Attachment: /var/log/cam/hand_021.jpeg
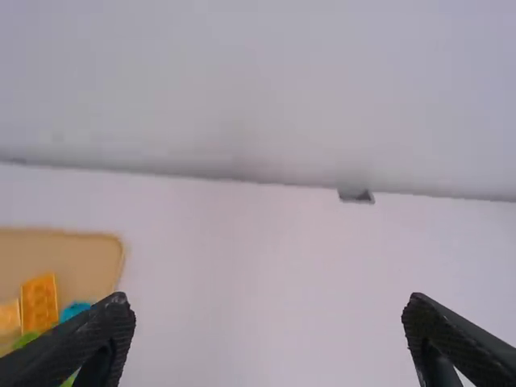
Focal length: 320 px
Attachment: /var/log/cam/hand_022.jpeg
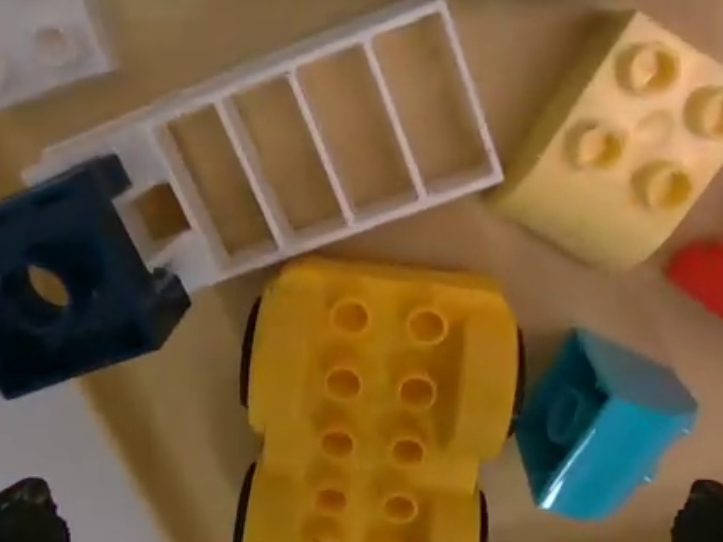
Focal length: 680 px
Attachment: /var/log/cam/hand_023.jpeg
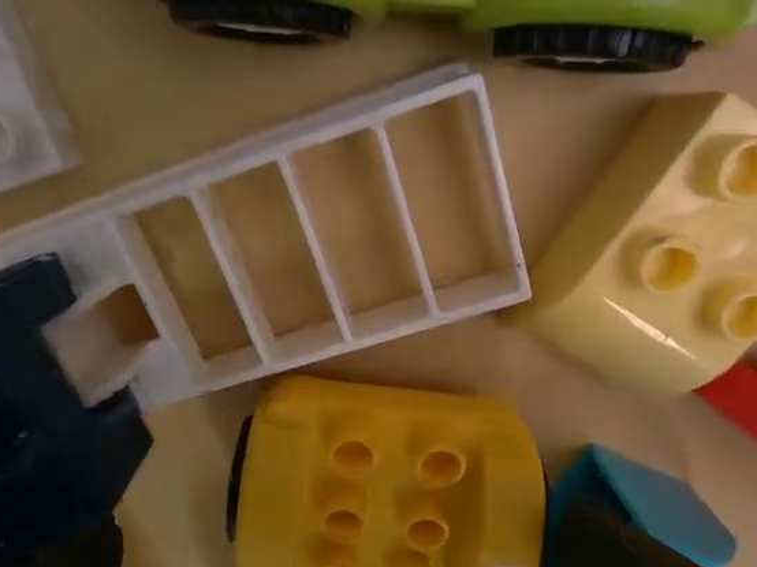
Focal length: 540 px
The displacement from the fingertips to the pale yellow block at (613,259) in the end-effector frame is 2 inches right, 2 inches up and 0 inches forward.
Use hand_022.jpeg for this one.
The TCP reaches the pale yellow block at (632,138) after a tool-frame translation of 2 inches right, 2 inches up and 2 inches forward.
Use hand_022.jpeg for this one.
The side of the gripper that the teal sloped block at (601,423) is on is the right.
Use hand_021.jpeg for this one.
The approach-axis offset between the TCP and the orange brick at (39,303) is 7 inches.
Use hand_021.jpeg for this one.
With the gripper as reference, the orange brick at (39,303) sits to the left.
